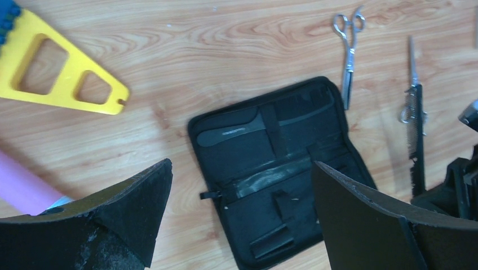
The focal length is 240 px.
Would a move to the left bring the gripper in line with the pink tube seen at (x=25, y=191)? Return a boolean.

true

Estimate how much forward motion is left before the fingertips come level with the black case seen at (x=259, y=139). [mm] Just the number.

126

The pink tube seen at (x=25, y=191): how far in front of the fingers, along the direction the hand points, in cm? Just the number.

3.0

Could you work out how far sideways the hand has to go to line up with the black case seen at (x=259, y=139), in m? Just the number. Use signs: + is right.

0.023

